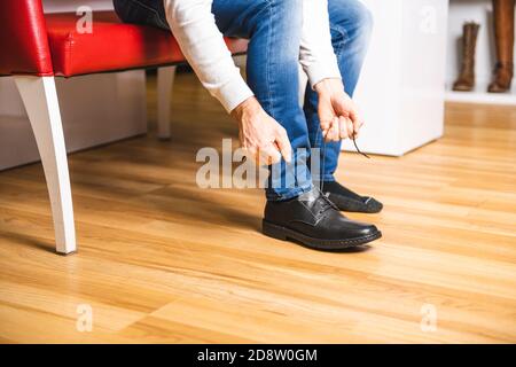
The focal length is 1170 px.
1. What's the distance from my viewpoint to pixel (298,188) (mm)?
2640
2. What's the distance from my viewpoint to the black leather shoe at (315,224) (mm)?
2615
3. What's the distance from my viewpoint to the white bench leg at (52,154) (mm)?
2544
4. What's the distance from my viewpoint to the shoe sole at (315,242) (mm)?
2617
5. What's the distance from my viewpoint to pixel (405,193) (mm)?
3111
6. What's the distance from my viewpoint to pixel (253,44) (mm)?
2581
